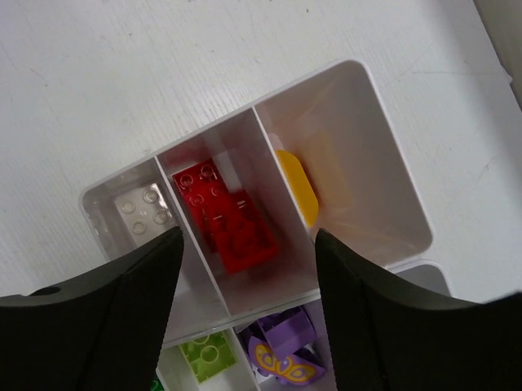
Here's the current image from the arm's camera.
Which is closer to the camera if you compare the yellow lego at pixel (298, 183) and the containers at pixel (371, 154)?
the containers
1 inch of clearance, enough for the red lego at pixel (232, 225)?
no
